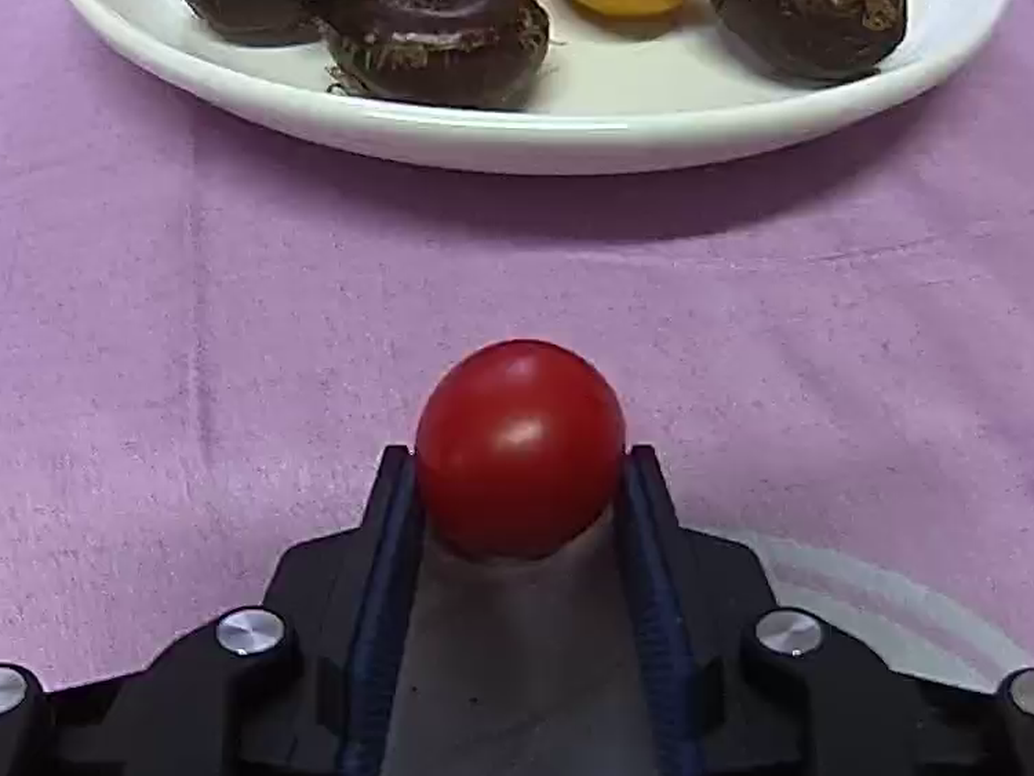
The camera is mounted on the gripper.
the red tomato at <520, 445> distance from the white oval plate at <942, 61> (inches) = 4.1
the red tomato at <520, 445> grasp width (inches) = 1.1
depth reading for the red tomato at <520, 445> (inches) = 4.2
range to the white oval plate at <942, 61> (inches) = 5.5
